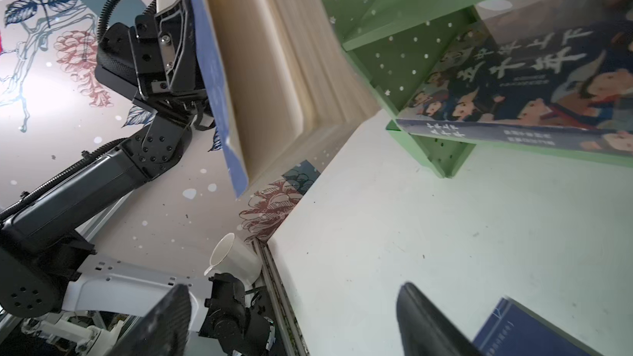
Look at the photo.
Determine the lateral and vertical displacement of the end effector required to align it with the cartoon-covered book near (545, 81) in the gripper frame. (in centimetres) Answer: The move is 22.4 cm to the right and 3.4 cm up.
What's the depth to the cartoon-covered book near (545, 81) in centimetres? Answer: The cartoon-covered book near (545, 81) sits about 22.6 cm away.
